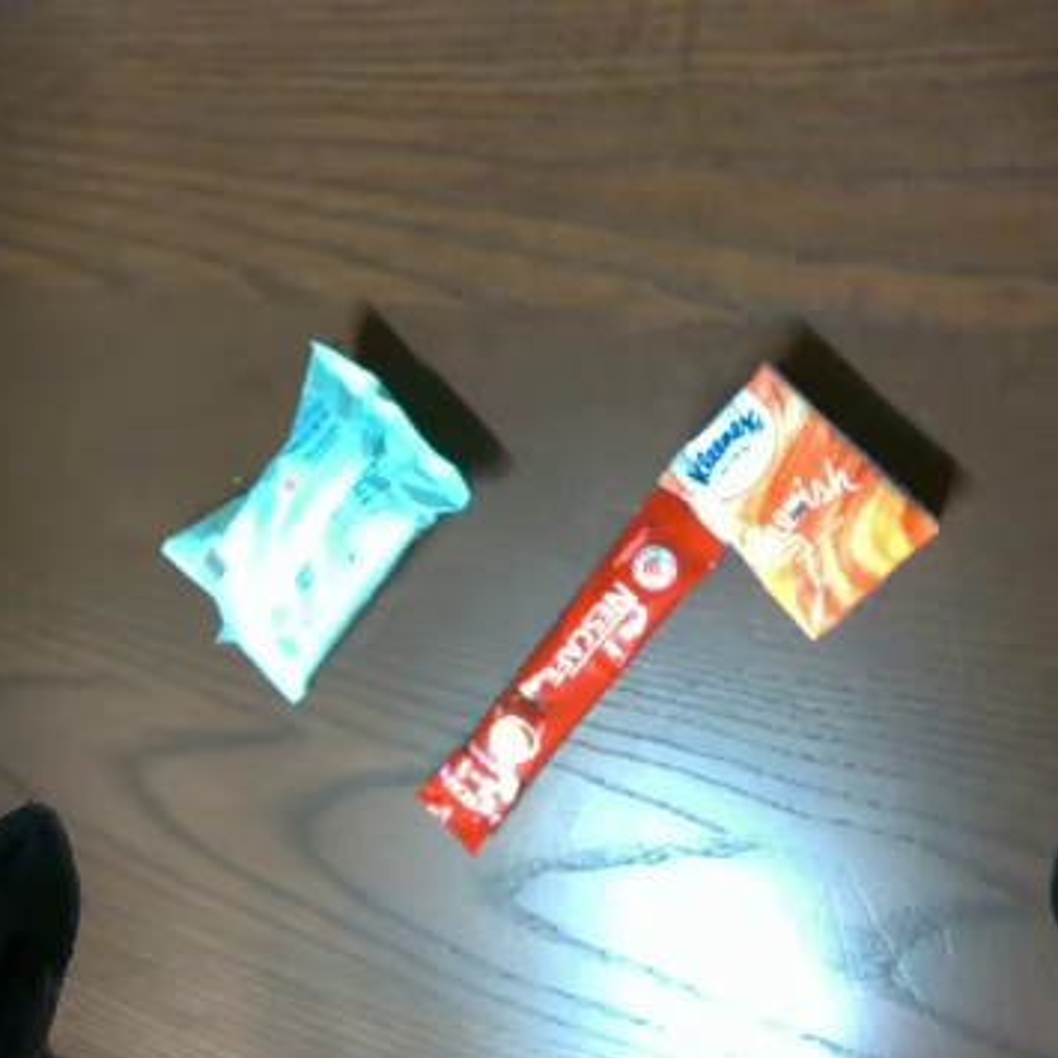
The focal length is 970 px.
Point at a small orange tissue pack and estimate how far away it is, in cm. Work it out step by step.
Location: (785, 490)
Opposite edges: (716, 421), (878, 583)
Apparent size = sqrt((878 - 716)^2 + (583 - 421)^2) = 229 px
Actual size ≈ 6.9 cm
Depth = focal length * actual size / apparent size = 970 * 6.9 / 229 = 29.2 cm
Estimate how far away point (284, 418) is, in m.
0.401
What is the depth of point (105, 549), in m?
0.443
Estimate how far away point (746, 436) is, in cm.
29.8
